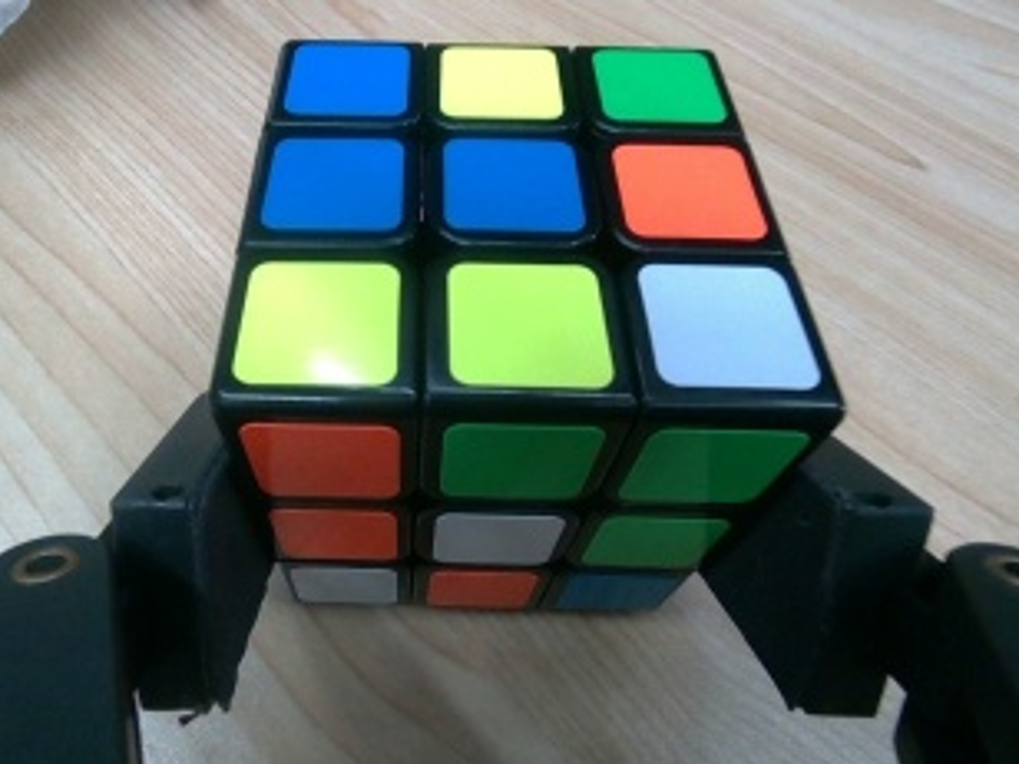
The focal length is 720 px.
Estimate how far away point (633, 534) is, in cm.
7.4
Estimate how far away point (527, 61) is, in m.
0.079
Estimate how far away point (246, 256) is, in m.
0.063
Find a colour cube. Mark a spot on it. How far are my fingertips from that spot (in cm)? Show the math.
Where the fingertips would meet: pixel (466, 438), depth ≈ 11.2 cm
Colour cube: pixel (524, 388), depth ≈ 5.6 cm
Ahead = object depth − fingertip depth = 5.6 − 11.2 = -5.6 cm
Right of the fingertips ≈ 0.0 cm
Down from the fingertips ≈ -0.7 cm
Straight-line distance = √(ahead² + right² + down²) = √((-5.6)² + 0.0² + (-0.7)²) = 5.6 cm
